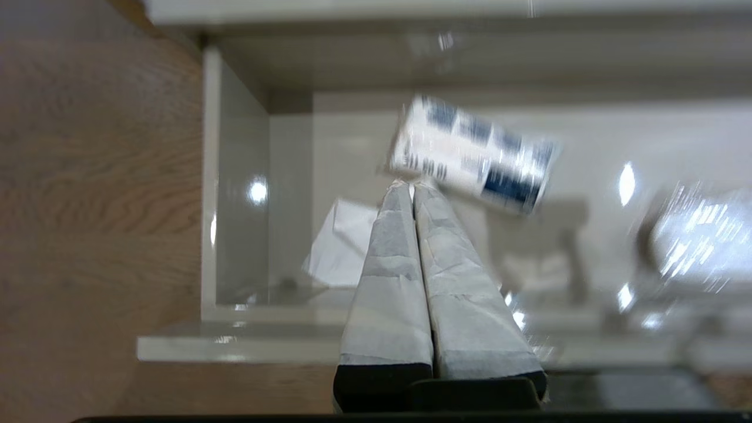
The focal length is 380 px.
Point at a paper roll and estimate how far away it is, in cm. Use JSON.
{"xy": [341, 247], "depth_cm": 50.1}
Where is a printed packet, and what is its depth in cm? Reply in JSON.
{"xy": [473, 155], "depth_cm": 46.6}
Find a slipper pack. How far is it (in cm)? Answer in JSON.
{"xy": [699, 235], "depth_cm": 46.3}
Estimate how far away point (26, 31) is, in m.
0.995
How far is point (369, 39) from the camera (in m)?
0.366
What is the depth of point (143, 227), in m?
0.950
